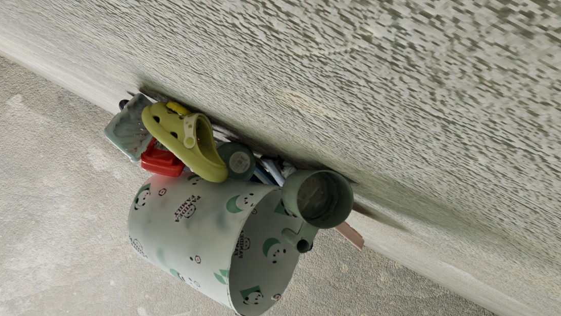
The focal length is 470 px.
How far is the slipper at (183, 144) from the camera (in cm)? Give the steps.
Edge pixels: (145, 107), (227, 178)
Real size parallel to the image plane ≈ 18.1 cm
Size in pixels = √((227 - 145)² + (178 - 107)²) = 108 px
Depth = focal length · real size / size in pixels = 470 · 18.1 / 108 = 78.8 cm
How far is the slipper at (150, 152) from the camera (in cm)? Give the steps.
Edge pixels: (169, 101), (169, 176)
Real size parallel to the image plane ≈ 17.9 cm
Size in pixels = 176 - 101 = 75 px
Depth = focal length · real size / size in pixels = 470 · 17.9 / 75 = 112.2 cm
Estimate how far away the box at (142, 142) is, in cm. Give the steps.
Edge pixels: (134, 96), (176, 176)
Real size parallel to the image plane ≈ 16.9 cm
Size in pixels = √((176 - 134)² + (176 - 96)²) = 90 px
Depth = focal length · real size / size in pixels = 470 · 16.9 / 90 = 88.3 cm
